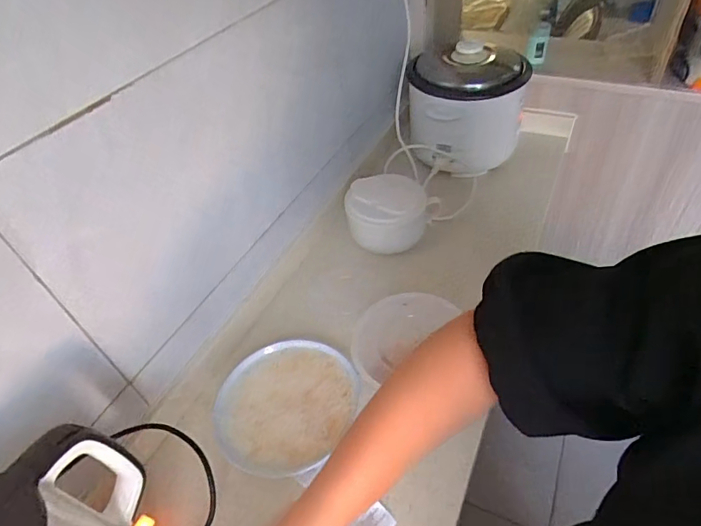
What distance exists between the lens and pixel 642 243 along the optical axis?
112.3cm

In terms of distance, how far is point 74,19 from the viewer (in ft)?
1.443

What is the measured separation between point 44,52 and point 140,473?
0.415 m

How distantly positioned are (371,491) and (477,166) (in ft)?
2.593

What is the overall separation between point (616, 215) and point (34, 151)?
1176 millimetres

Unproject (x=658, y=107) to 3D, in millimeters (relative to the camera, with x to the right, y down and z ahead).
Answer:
(672, -339, 969)

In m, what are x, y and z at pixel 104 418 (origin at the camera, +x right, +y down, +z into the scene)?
(-0.291, 0.185, 0.571)

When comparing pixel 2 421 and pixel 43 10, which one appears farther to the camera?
pixel 2 421

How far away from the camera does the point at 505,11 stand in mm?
1350

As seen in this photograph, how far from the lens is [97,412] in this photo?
0.560 meters

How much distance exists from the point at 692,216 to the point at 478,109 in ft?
2.055

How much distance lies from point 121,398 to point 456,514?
1.420 ft

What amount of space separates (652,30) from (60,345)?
118.0cm

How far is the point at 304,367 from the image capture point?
2.219ft

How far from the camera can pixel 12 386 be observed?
18.43 inches

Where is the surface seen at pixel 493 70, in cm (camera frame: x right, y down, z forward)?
(28.4, -38.0, 89.7)

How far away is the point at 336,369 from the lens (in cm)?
66.2

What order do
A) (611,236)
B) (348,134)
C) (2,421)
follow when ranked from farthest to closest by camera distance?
1. (611,236)
2. (348,134)
3. (2,421)

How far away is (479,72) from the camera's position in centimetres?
89.1

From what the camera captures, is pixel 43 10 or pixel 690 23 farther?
pixel 690 23

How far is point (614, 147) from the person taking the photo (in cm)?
105.7

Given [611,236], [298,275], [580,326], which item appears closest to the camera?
[580,326]

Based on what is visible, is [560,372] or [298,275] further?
[298,275]
